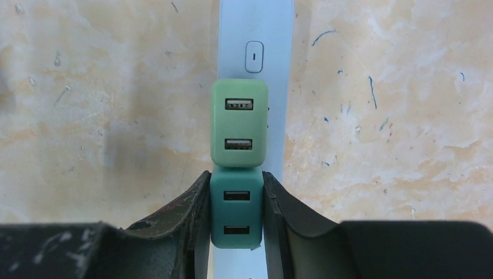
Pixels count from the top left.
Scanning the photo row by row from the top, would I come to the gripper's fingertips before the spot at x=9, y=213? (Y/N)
Y
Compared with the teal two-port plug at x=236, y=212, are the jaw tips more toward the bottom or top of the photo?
top
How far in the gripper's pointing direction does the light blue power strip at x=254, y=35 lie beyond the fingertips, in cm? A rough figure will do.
6 cm
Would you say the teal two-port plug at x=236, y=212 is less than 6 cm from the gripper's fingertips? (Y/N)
Y
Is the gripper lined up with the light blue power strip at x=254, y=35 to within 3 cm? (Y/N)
N
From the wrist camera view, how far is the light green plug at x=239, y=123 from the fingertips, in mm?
47 mm
